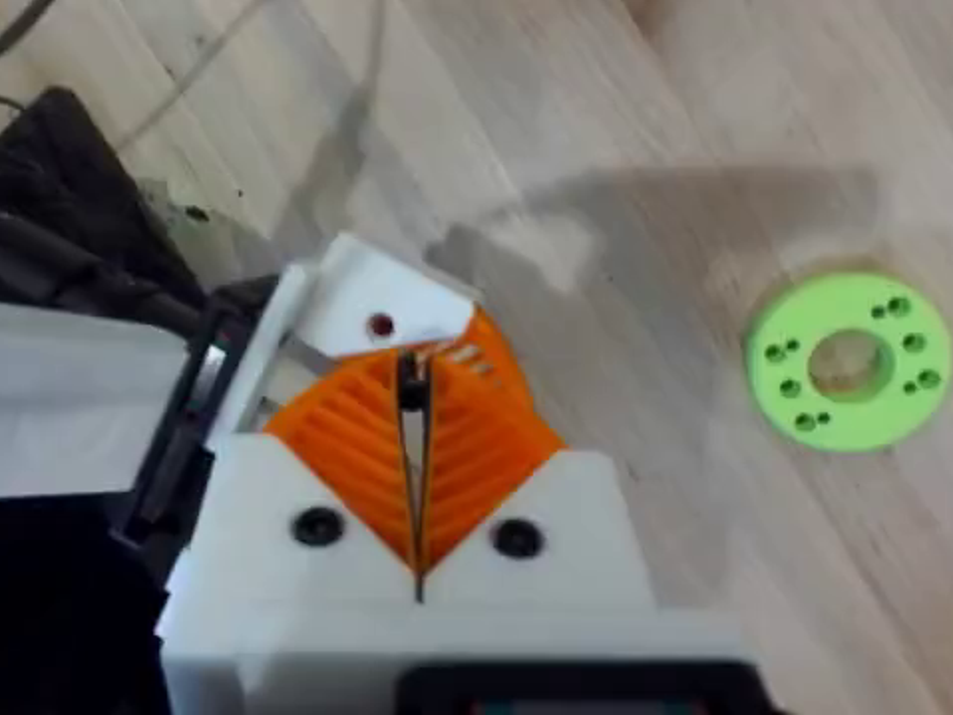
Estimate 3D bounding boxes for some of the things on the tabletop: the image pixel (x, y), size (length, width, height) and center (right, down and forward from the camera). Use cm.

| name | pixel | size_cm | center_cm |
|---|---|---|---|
| green plastic ring | [912, 375] | [8.7, 8.7, 2.1] | [18.2, 0.1, 38.7] |

